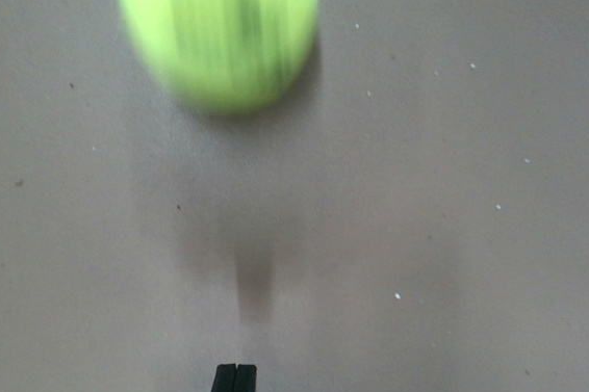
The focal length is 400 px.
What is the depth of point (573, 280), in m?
0.193
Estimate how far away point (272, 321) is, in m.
0.194
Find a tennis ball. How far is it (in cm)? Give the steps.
Position in the image: (228, 45)
Edge pixels: (135, 48), (310, 48)
Apparent size = 310 - 135 = 175 px
Real size ≈ 7.7 cm
Depth = focal length * real size / apparent size = 400 * 7.7 / 175 = 17.6 cm
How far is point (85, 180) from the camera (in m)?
0.184
